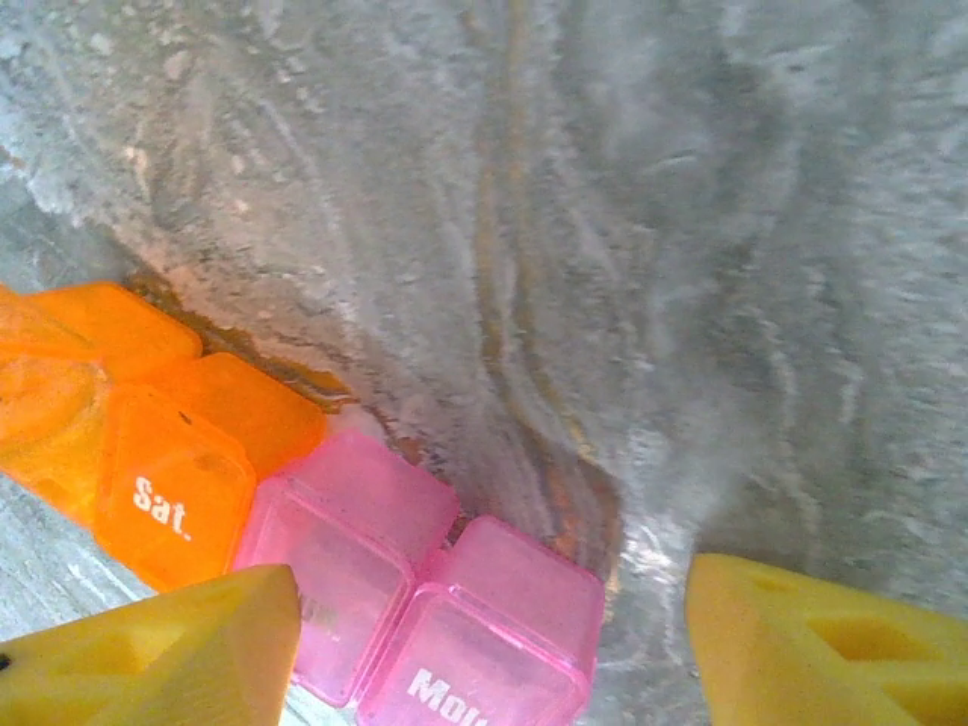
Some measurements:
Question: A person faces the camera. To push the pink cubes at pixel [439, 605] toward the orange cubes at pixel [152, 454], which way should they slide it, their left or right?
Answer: Right.

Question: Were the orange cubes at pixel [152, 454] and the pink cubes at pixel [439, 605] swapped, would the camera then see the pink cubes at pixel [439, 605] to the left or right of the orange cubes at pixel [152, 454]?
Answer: Left.

